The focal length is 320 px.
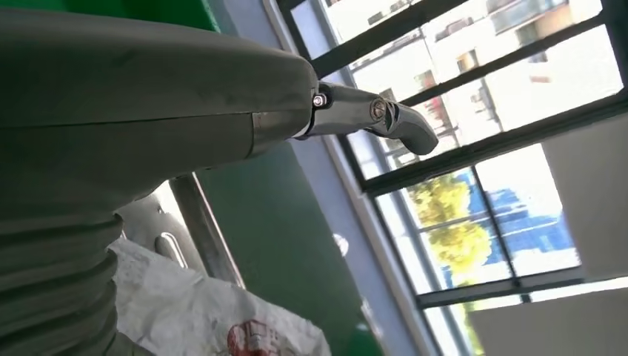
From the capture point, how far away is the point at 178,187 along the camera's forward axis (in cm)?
31.5
